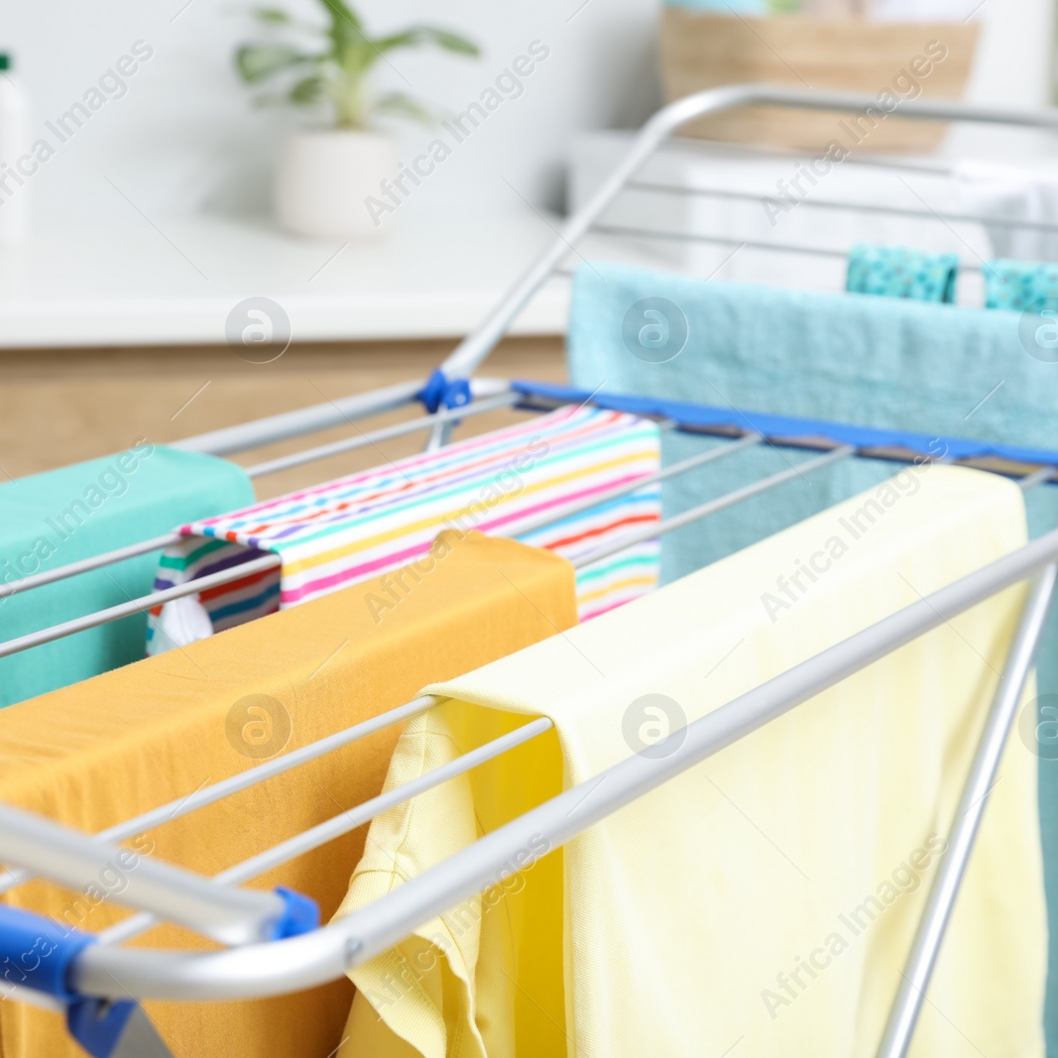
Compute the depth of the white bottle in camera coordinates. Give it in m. 2.43
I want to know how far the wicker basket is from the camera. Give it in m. 2.37
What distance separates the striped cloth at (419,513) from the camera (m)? 1.31
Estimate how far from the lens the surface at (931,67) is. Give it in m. 2.42
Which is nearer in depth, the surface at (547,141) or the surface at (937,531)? surface at (937,531)
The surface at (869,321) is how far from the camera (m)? 1.56
